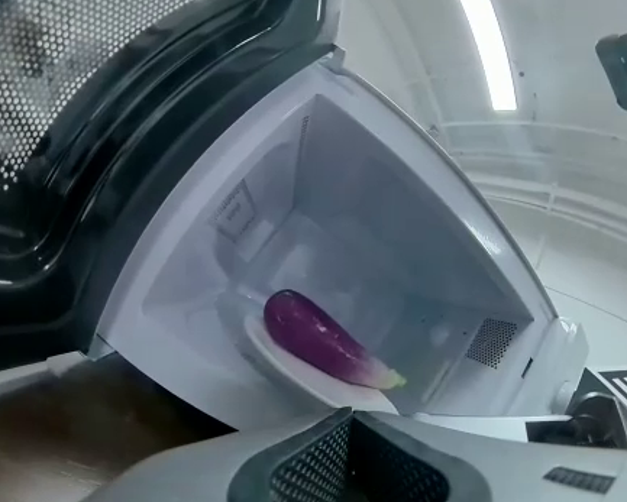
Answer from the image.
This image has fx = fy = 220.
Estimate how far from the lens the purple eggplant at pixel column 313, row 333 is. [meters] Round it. about 0.16 meters
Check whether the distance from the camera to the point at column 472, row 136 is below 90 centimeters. no
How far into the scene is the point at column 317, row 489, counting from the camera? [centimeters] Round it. about 6 centimeters
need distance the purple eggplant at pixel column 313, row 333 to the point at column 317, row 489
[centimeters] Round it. about 11 centimeters
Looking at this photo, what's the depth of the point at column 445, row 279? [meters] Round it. about 0.24 meters
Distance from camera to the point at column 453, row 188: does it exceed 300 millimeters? no
